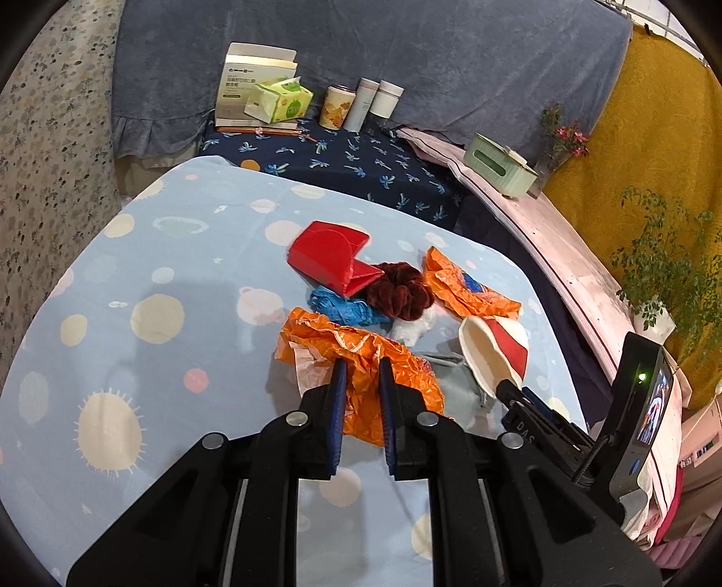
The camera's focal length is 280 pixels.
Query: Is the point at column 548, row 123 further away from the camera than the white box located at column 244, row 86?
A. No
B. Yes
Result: B
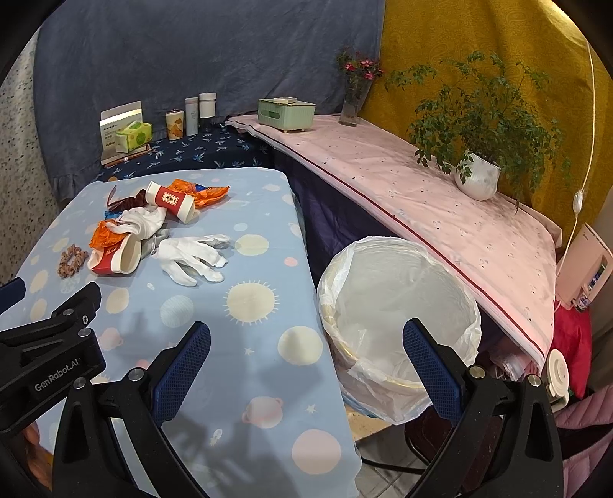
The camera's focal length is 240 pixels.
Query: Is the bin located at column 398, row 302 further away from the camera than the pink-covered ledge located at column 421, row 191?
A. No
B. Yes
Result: A
